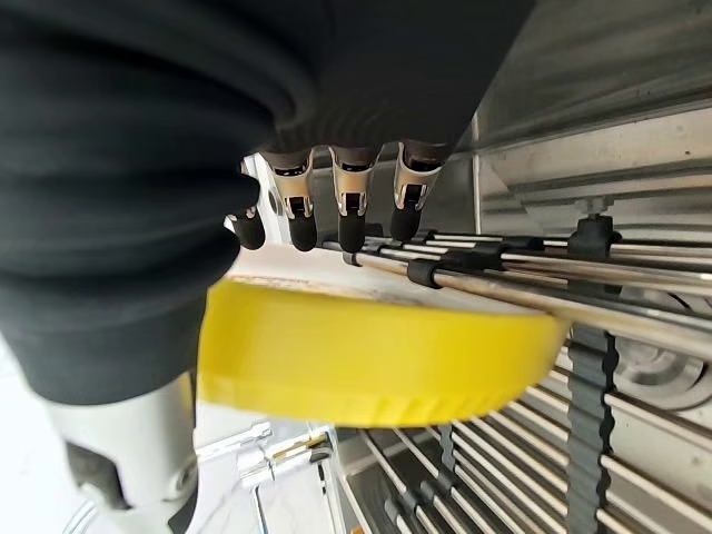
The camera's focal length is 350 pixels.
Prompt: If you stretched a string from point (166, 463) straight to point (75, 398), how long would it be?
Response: 0.022 metres

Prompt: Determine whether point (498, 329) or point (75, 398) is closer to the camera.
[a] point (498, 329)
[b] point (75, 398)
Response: [b]

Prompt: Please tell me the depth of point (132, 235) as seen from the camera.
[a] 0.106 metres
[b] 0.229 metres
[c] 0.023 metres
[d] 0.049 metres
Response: [d]

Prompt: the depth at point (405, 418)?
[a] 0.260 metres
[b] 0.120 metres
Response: [b]

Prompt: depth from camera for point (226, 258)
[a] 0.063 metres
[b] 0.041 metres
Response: [a]

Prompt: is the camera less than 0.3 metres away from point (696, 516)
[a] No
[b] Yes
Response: [b]

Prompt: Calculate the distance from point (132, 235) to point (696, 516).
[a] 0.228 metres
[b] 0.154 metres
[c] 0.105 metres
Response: [a]

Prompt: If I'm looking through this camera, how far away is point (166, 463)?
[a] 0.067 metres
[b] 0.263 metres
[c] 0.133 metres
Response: [a]

